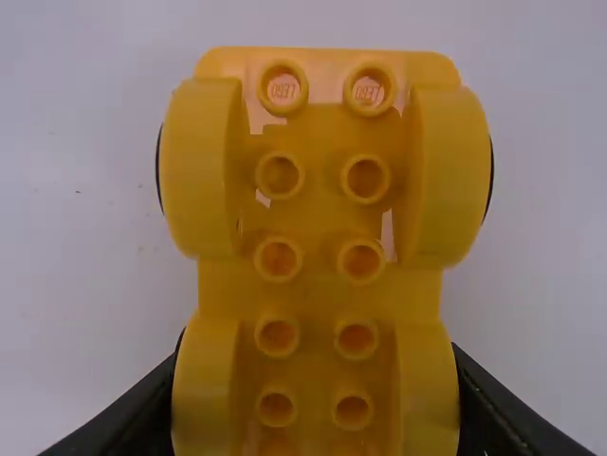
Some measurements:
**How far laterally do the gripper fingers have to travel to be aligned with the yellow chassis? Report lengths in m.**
Roughly 0.002 meters to the right for the yellow chassis.

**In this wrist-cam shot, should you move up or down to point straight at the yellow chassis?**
Go up.

